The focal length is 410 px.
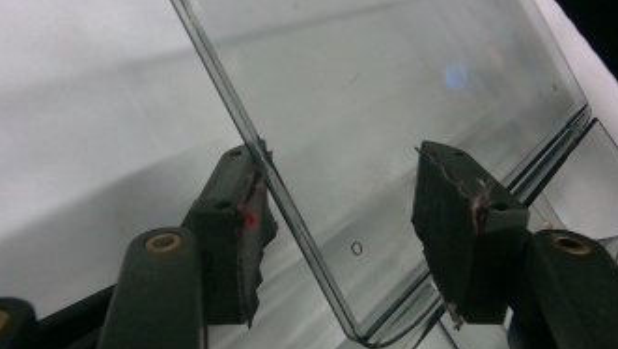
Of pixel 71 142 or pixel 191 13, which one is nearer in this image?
pixel 71 142

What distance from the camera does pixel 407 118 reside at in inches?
7.51

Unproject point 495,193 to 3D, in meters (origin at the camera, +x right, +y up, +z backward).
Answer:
(0.035, -0.003, -0.077)

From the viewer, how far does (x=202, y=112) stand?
137 millimetres

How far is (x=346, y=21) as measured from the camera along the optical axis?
0.195 metres

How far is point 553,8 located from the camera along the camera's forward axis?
0.358 metres

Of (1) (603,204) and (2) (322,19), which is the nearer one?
(2) (322,19)

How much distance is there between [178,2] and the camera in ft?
0.470

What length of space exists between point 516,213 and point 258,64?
114mm

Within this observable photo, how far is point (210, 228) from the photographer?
0.235 feet

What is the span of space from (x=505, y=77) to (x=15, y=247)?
0.266 m

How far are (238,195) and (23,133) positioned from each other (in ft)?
0.232

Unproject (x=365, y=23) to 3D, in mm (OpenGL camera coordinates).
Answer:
(28, 77, -203)

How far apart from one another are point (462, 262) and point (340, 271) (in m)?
0.058

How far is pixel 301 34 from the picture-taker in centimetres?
17.6

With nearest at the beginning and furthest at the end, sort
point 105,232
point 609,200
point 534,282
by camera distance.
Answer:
point 534,282 < point 105,232 < point 609,200

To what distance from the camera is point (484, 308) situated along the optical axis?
7.5 centimetres

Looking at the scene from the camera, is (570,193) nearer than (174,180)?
No

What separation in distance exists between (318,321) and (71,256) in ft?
0.239

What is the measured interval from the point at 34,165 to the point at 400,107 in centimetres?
14.8

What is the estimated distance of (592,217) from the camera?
0.248m

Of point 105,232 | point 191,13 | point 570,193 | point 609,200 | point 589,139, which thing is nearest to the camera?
point 105,232

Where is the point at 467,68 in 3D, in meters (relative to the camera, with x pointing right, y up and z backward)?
(0.094, 0.063, -0.238)
